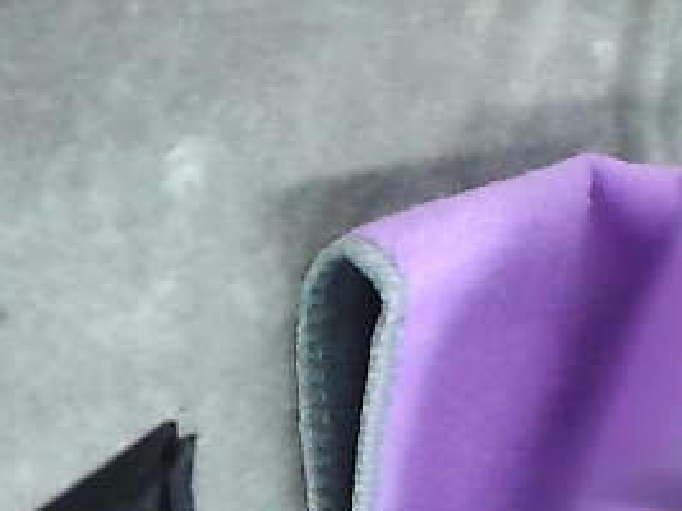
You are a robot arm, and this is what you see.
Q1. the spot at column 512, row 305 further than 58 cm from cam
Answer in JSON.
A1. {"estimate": false}

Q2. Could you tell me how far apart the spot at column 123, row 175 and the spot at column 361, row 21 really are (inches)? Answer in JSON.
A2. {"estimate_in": 2.5}

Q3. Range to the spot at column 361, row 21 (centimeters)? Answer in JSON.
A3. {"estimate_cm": 25.2}

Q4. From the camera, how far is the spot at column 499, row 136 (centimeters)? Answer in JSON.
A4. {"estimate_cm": 27.9}

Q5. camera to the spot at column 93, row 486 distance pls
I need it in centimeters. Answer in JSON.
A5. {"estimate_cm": 11.1}

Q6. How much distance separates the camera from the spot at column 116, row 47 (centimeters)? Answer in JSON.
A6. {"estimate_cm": 22.0}

